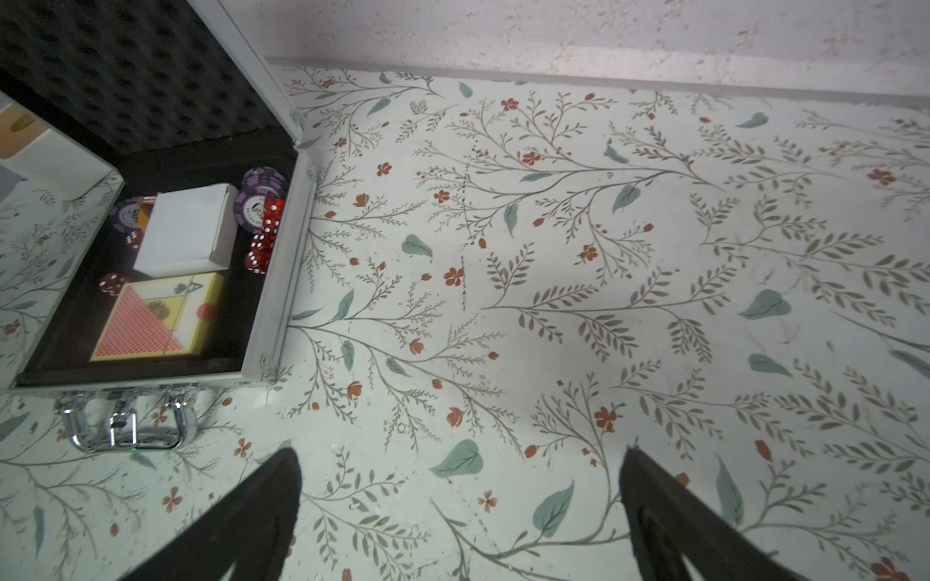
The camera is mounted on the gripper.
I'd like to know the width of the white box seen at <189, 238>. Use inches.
3.5 inches.
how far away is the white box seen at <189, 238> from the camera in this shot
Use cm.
29.2 centimetres.
